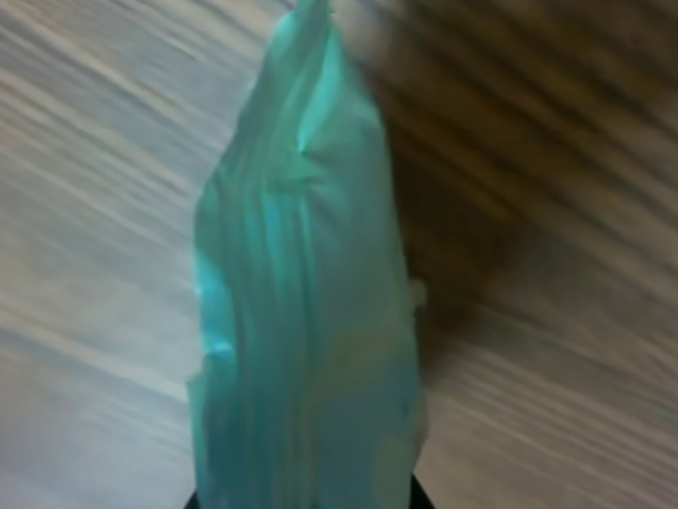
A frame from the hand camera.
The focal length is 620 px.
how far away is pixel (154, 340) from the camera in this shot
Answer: ~18.3 centimeters
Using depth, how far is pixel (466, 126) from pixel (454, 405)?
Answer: ~8.1 centimeters
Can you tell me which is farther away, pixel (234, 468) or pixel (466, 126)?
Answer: pixel (466, 126)
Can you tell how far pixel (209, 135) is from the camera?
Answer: ~13.3 centimeters
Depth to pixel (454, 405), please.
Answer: ~16.6 centimeters
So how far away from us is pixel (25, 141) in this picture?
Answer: ~14.7 centimeters
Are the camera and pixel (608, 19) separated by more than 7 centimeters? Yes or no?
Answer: yes
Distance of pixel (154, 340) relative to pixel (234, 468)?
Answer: ~12.3 centimeters
